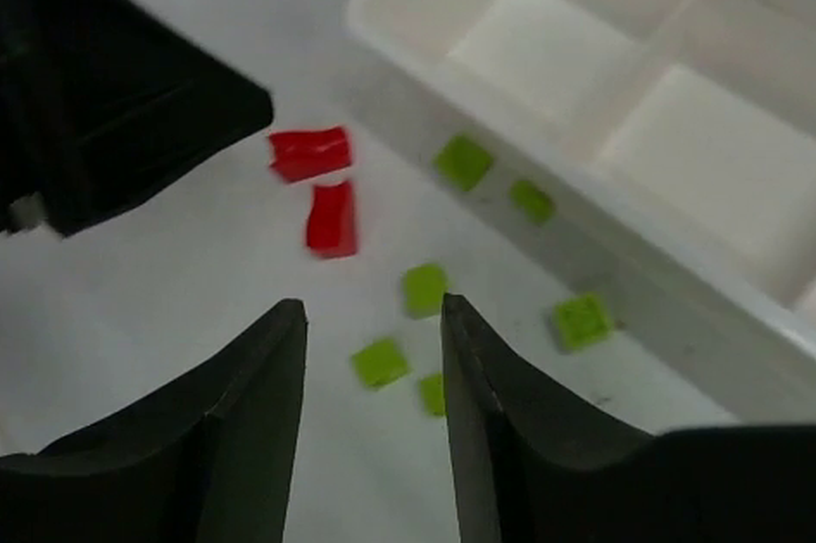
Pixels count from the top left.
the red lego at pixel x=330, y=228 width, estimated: 19 mm
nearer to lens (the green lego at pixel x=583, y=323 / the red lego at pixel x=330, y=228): The green lego
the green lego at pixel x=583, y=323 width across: 18 mm
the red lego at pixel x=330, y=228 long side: 30 mm
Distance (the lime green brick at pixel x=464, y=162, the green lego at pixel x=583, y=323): 78 mm
